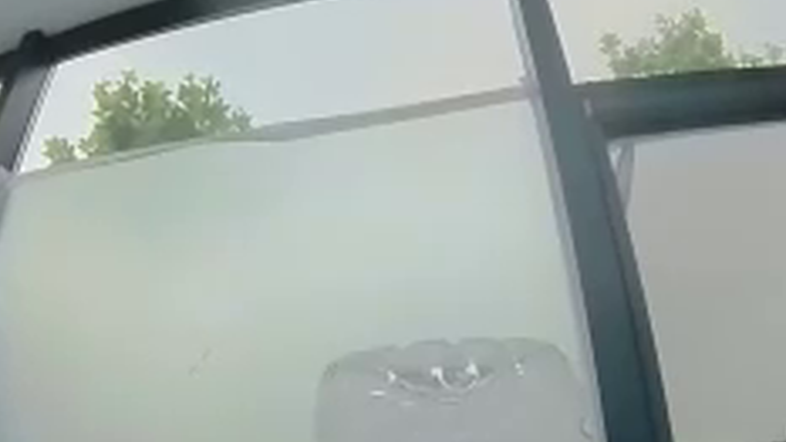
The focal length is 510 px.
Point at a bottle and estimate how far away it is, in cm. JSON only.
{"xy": [450, 386], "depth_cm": 35.1}
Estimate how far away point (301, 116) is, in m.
1.27
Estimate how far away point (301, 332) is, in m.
1.01
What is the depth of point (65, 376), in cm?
105.2
